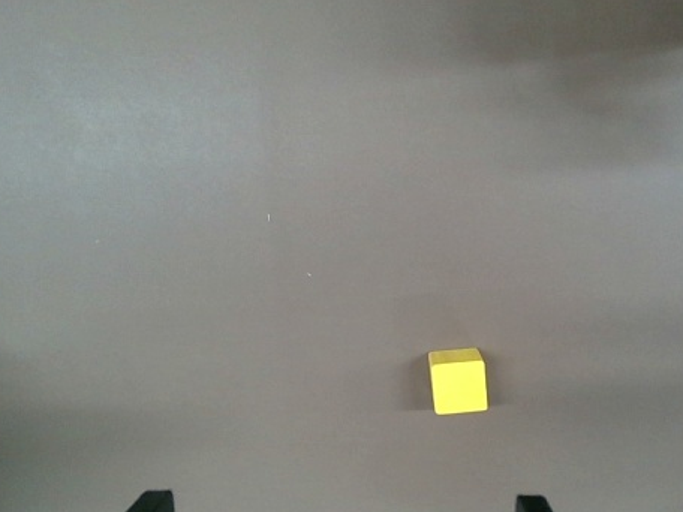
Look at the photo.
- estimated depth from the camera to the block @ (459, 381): 0.524m.
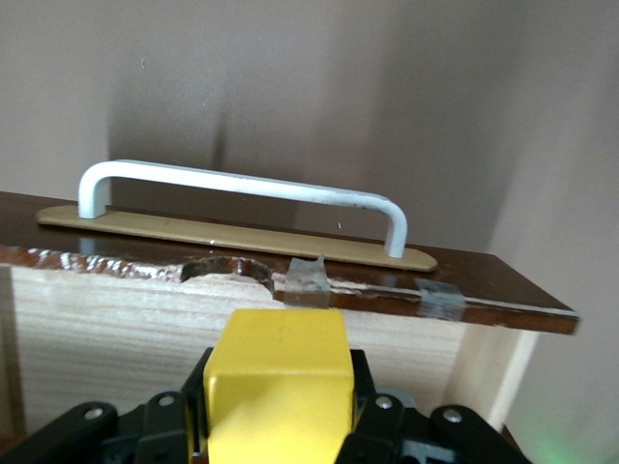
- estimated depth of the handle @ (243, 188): 0.187m.
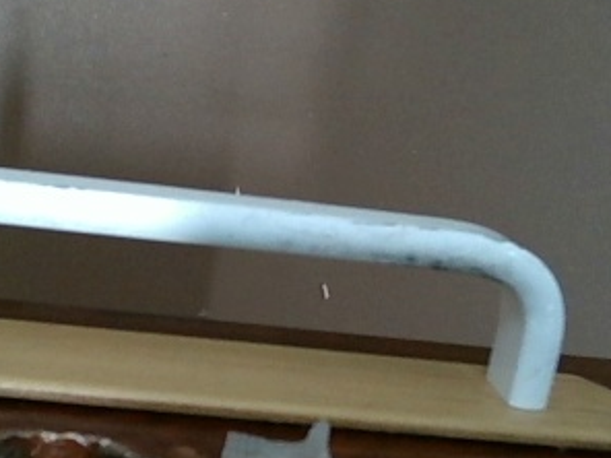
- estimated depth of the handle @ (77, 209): 0.129m.
